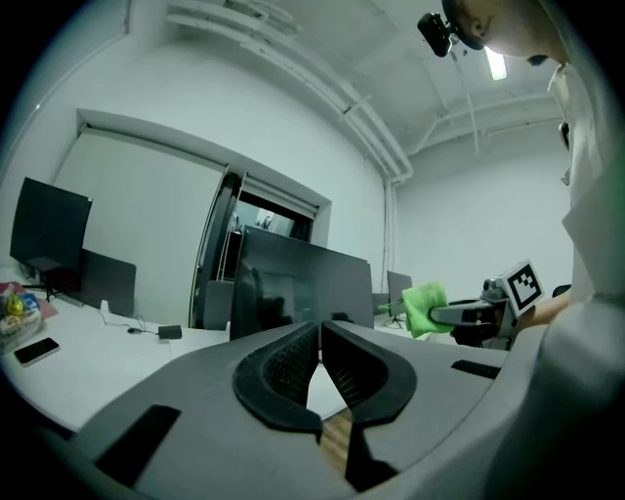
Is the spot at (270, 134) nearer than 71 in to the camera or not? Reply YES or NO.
YES.
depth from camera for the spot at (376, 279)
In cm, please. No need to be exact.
Roughly 170 cm.
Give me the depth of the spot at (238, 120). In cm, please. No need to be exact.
Roughly 77 cm.
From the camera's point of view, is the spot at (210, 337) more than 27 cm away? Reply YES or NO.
YES.
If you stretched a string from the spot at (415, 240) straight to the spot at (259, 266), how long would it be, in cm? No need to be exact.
Roughly 217 cm.
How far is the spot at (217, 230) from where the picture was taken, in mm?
Roughly 884 mm.
